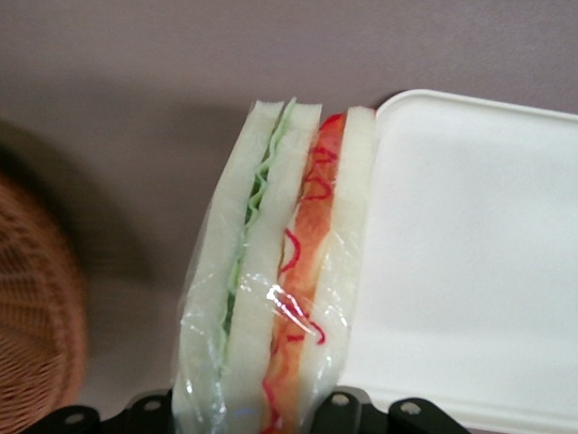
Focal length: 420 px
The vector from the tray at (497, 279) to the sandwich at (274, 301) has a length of 10.0 in.
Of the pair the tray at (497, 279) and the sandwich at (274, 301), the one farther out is the tray.
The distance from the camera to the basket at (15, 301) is 13.4 in.
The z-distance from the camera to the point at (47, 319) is 13.6 in.
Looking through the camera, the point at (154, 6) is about 10.9 in away.
